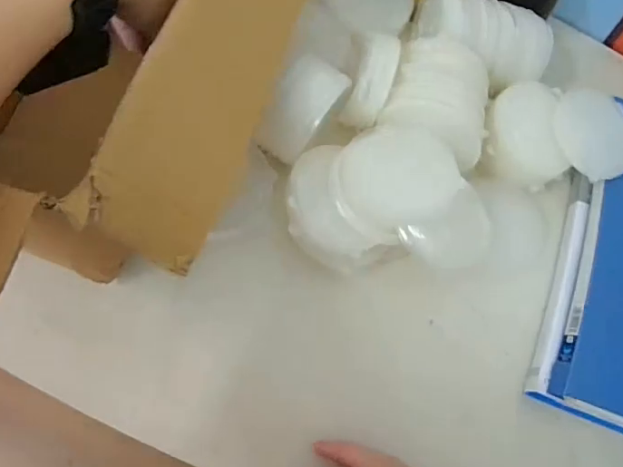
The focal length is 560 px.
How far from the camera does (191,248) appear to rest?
1.091 feet

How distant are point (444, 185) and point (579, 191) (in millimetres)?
183

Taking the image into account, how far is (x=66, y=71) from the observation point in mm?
332

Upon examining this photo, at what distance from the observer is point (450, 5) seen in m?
0.459

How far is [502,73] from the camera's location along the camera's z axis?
0.475 m

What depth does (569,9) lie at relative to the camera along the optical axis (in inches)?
23.23

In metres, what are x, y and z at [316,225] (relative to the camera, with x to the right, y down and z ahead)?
(0.004, -0.006, 0.427)

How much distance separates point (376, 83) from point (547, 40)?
0.194 metres

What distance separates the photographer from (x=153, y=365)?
418 mm

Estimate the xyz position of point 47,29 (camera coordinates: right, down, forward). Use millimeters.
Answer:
(-136, -109, 255)

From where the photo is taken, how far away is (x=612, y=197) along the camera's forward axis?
18.19 inches

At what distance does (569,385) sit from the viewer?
41.5 cm

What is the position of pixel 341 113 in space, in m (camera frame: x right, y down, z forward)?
(0.026, -0.101, 0.460)

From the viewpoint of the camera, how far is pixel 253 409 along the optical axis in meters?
0.420
